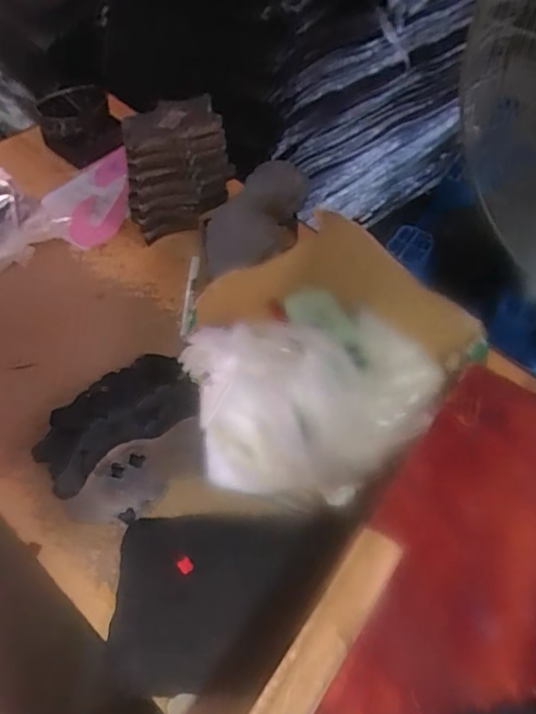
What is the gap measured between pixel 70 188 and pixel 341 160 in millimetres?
628

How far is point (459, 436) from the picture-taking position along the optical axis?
506 mm

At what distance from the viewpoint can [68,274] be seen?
2.586 feet

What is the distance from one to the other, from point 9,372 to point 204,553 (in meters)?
0.35

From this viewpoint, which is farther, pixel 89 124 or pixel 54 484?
pixel 89 124

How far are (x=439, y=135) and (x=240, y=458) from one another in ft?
4.25

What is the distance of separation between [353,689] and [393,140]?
4.209 ft

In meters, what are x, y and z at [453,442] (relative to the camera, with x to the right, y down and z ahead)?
(0.176, 0.082, 0.503)

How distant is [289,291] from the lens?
0.77 m

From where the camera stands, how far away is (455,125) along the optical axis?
4.988 feet

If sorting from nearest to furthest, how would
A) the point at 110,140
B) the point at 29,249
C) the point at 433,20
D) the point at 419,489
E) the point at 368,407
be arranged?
the point at 419,489
the point at 368,407
the point at 29,249
the point at 110,140
the point at 433,20

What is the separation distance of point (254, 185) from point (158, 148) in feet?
0.50

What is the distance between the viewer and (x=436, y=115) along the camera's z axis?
1416 mm

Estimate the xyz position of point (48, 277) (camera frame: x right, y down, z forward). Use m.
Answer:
(-0.324, -0.118, 0.779)

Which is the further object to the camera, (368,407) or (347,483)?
(368,407)

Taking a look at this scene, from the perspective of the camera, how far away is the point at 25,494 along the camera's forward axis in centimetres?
58.7

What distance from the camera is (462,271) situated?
122.4 centimetres

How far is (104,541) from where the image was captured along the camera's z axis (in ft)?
1.85

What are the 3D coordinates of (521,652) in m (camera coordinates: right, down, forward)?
(0.187, 0.218, 0.389)

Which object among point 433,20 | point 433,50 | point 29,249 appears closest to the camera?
point 29,249

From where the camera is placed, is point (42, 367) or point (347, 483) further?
point (42, 367)

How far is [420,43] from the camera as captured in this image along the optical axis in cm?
109.1

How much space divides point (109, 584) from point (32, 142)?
2.661 feet
